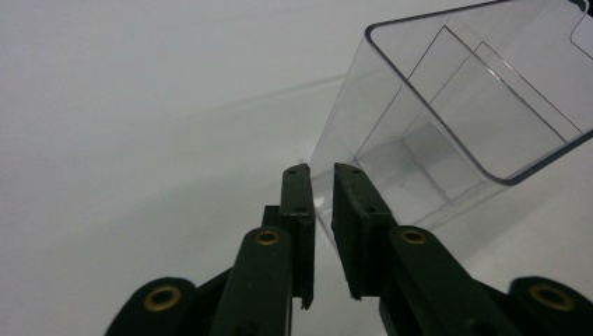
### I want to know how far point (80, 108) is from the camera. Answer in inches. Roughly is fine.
7

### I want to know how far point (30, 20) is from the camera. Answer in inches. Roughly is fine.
8

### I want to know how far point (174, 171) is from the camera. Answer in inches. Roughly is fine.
7

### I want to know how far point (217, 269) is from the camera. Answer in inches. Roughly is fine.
6

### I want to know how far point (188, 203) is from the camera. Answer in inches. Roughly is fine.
6

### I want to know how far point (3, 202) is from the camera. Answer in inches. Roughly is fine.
6

